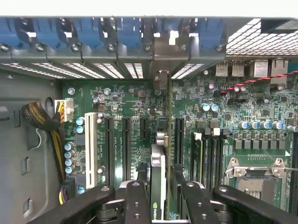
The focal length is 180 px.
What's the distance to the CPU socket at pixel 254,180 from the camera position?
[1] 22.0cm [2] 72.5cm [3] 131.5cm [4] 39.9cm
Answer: [1] 22.0cm
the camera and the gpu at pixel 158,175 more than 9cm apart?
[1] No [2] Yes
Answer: [2] Yes
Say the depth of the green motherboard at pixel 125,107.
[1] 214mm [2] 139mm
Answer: [1] 214mm
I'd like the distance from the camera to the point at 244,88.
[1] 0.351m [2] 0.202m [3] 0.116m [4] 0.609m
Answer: [2] 0.202m
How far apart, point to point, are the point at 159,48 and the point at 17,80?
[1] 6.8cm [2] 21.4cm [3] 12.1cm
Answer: [3] 12.1cm
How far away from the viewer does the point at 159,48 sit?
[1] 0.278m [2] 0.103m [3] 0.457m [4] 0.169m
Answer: [2] 0.103m
